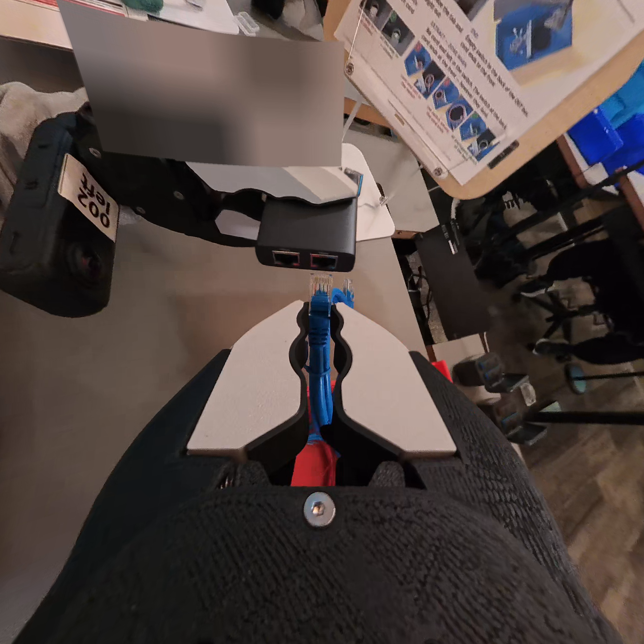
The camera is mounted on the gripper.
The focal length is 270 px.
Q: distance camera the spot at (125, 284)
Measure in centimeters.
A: Around 32.6 cm.
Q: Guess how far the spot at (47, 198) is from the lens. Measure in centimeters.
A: About 12.7 cm from the camera.
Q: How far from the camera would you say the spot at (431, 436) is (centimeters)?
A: I'd say 6.7 cm.
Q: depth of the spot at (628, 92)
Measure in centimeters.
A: The spot at (628, 92) sits about 130.3 cm away.
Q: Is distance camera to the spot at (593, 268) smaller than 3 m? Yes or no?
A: yes
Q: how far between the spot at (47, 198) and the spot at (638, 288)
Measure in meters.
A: Estimated: 1.758 m.
